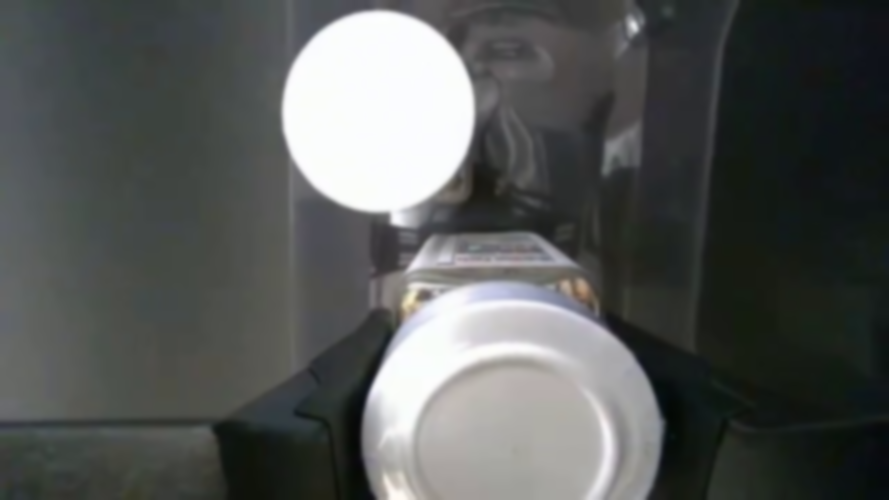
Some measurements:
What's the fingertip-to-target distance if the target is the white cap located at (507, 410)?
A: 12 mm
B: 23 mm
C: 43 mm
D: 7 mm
C
